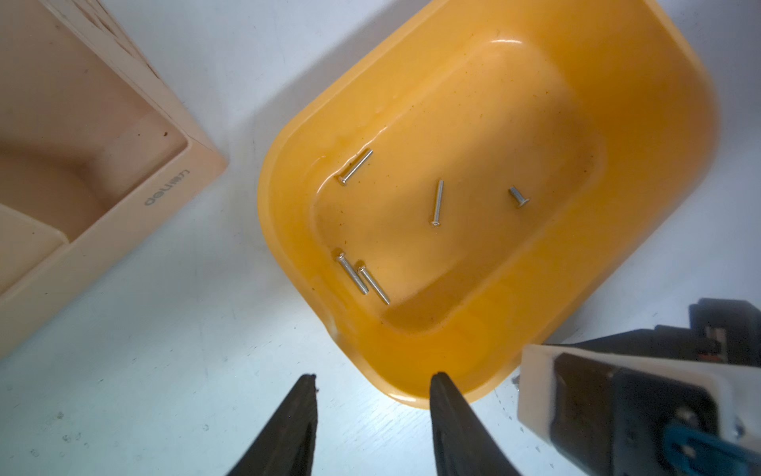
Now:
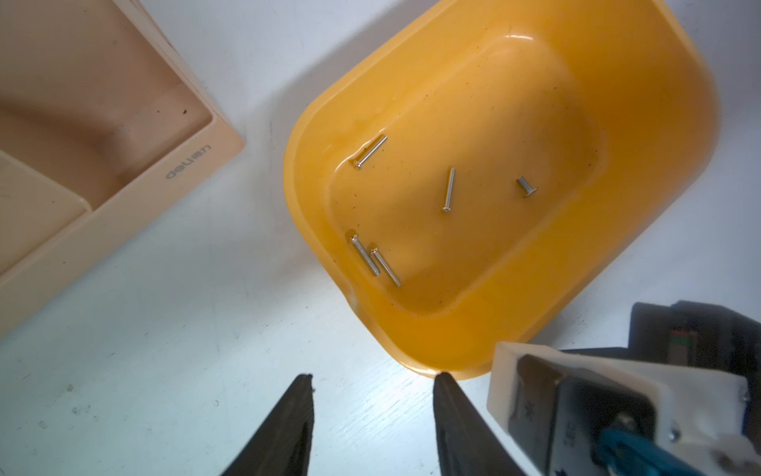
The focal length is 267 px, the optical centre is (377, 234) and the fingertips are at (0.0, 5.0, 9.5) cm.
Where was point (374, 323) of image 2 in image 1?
[354, 352]
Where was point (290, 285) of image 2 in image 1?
[277, 306]
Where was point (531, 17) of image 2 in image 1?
[520, 20]
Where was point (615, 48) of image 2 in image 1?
[608, 51]
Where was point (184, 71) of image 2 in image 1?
[156, 96]
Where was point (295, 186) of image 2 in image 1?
[270, 211]
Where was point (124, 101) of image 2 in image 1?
[102, 126]
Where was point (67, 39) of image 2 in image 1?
[33, 71]
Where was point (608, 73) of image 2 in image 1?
[601, 77]
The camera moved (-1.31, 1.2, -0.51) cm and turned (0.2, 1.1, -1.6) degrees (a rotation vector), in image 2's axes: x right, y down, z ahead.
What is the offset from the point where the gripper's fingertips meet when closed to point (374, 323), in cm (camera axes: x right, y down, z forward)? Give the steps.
Match in image 1: (354, 352)
Lens distortion: small
With the camera's turn undone = (354, 352) rotated by (-0.2, -1.1, 1.6) degrees = (345, 353)
Disparity in y = 353 - 323 = 30 px
Pixels from centre = 353 - 234 = 119 px
Depth = (focal length * move down - pixels from centre * move ahead) / disparity = (267 * 1.2 - 119 * (-0.51)) / 30 = (320.4 - (-60.69)) / 30 = 381.09 / 30 = 12.7 cm
Right of the camera ≈ -0.1 cm
Down from the camera ≈ 4.0 cm
From the fingertips = (right, down, depth) - fingertips = (-0.1, 4.0, 12.7) - (0.0, 5.0, 9.5) = (-0.1, -1.0, 3.2) cm
Is that point where the fingertips would close? no
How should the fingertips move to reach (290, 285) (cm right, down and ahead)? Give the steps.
Match in image 1: (277, 306)
Lens distortion: small
With the camera's turn undone = (277, 306) rotated by (-0.2, -1.1, 1.6) degrees = (269, 305)
Disparity in x = 269 - 290 = -21 px
Pixels from centre = 269 - 377 = -108 px
Depth = (focal length * move right - pixels from centre * move ahead) / disparity = (267 * (-1.31) - (-108) * (-0.51)) / (-21) = (-349.77 - 55.08) / (-21) = -404.85 / (-21) = 19.3 cm
Right of the camera ≈ -6.2 cm
Down from the camera ≈ 3.5 cm
From the fingertips = (right, down, depth) - fingertips = (-6.2, 3.5, 19.3) - (0.0, 5.0, 9.5) = (-6.2, -1.5, 9.8) cm
Is that point where the fingertips would close? no
